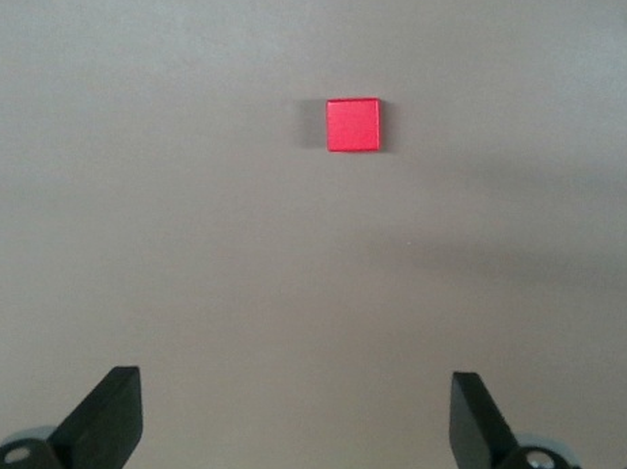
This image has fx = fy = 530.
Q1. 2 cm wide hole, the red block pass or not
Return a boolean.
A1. false

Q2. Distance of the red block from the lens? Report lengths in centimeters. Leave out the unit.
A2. 50.1

